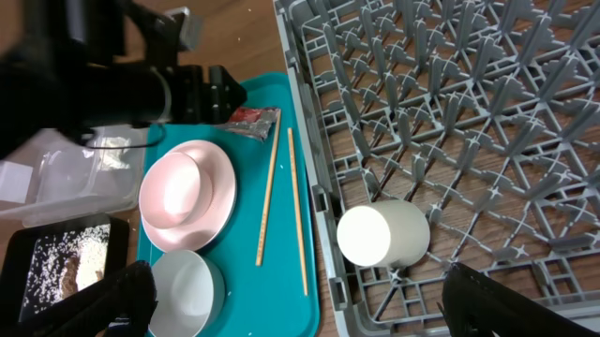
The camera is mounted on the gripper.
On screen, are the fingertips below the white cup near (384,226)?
Yes.
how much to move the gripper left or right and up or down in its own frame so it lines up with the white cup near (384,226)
Move 78 mm right and 91 mm down.
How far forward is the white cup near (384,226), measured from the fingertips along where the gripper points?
Approx. 156 mm.
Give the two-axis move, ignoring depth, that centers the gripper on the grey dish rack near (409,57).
You'd go 152 mm right and 35 mm up.
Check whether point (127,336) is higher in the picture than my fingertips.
No.
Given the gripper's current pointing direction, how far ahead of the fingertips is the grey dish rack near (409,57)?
About 374 mm.
